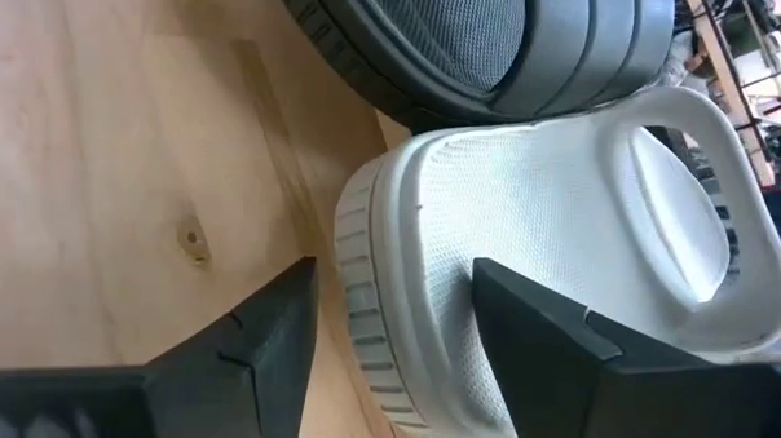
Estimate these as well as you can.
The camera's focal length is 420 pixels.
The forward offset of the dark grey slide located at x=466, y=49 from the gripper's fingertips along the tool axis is 2.2 cm.
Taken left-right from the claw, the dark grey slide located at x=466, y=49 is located 1.6 cm to the right.
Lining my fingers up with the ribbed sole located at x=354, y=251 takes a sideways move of 1.3 cm to the left.
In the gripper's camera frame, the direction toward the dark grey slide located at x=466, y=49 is up.
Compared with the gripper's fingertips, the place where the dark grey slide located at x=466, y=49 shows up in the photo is higher.
